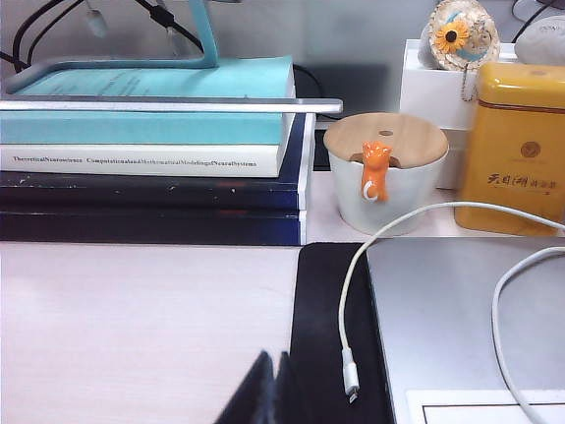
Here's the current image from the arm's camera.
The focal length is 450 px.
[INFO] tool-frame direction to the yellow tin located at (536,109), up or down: down
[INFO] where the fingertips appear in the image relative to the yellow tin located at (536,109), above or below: below
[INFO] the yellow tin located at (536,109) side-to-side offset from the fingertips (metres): right by 0.167
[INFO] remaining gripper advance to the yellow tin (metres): 0.261
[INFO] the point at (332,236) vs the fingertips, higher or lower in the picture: higher
